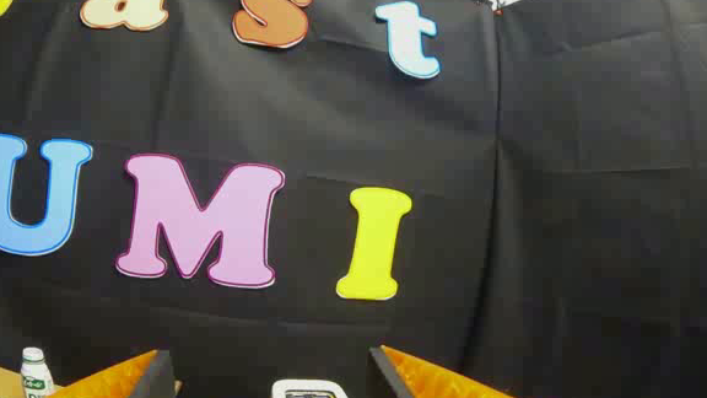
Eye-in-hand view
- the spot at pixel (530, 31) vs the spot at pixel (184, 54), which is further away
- The spot at pixel (530, 31), by depth.
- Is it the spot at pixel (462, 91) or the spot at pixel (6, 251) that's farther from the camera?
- The spot at pixel (462, 91) lies farther out.
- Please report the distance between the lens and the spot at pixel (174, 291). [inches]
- Depth: 33.1 in.
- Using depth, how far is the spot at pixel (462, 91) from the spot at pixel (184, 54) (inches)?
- 31.2 in or so.
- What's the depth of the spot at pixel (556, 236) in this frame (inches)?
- Estimated at 36.3 in.
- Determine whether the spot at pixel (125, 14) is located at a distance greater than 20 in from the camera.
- Yes.
